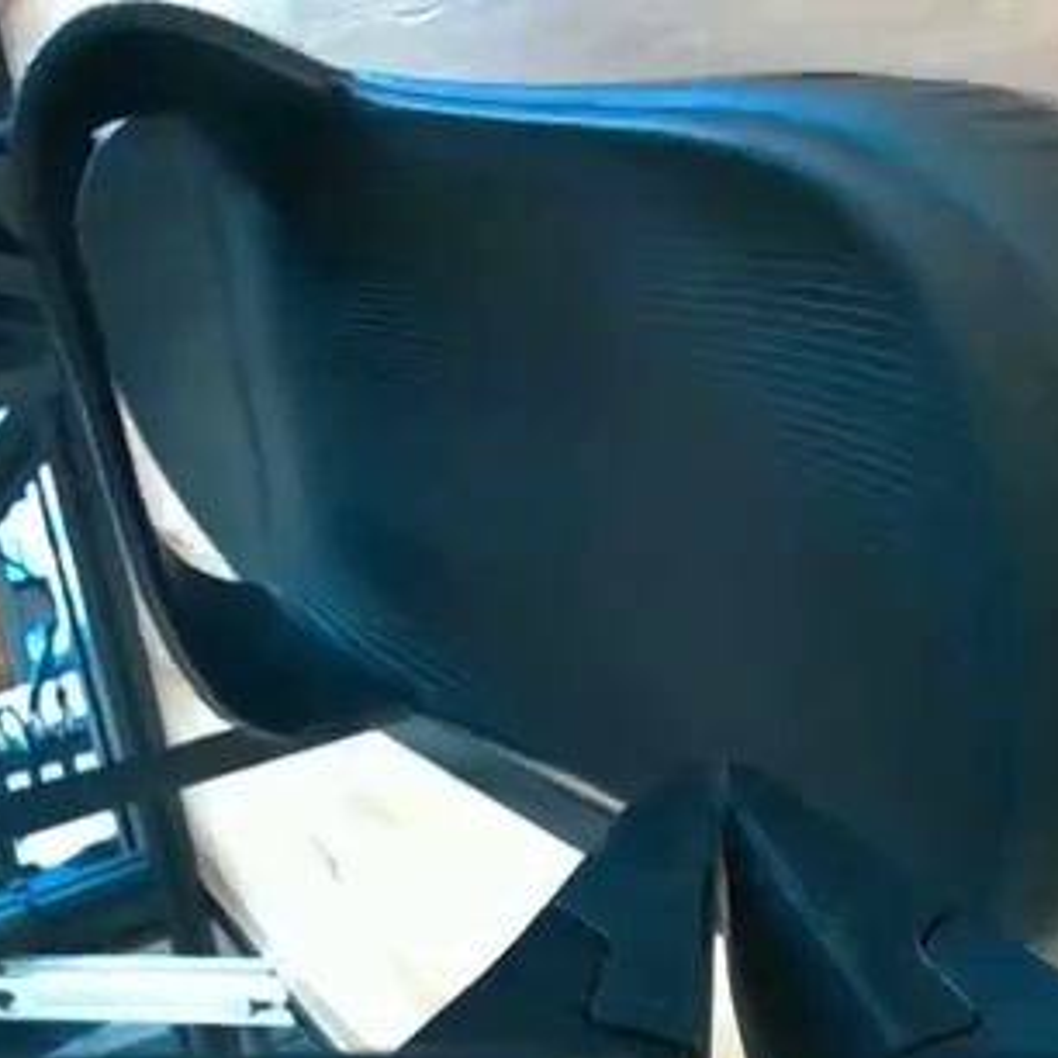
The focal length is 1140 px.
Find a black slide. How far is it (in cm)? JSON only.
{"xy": [693, 399], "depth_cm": 13.0}
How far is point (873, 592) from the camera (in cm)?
11.8
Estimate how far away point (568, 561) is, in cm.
15.7
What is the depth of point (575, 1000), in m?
0.06
